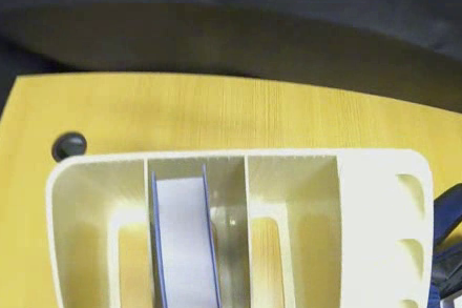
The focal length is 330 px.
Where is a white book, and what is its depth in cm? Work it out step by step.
Location: (182, 226)
Edges: (159, 295), (218, 287)
Span in pixels = √((218 − 159)² + (295 − 287)²) = 60 px
True span ≈ 3.2 cm
Depth = focal length × true span ÷ span in pixels = 330 × 3.2 ÷ 60 = 17.6 cm
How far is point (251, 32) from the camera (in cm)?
35.6
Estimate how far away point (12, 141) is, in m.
0.406
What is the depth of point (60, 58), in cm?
40.5
